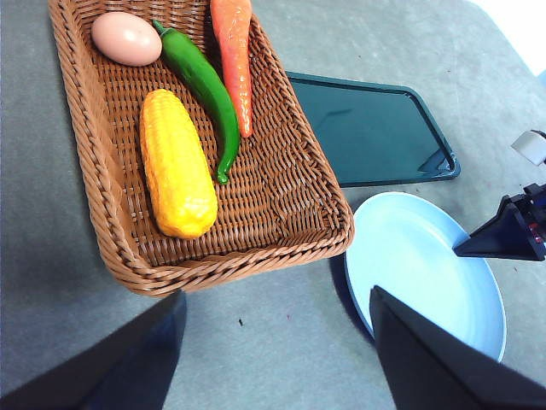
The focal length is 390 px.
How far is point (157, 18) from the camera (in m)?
0.406
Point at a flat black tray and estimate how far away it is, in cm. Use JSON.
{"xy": [367, 128], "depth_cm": 52.4}
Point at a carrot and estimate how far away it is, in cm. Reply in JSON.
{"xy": [235, 60], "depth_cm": 39.0}
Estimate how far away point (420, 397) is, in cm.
8.7
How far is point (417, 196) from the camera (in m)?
0.504
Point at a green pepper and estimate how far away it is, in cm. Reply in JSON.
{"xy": [206, 85], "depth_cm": 38.0}
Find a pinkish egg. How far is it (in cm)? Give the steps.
Location: (126, 38)
Edge pixels: (117, 62), (135, 16)
Apparent size = √((135 - 117)² + (62 - 16)²) = 49 px
True size ≈ 4.5 cm
Depth = focal length · true size / apparent size = 390 · 4.5 / 49 = 35.8 cm
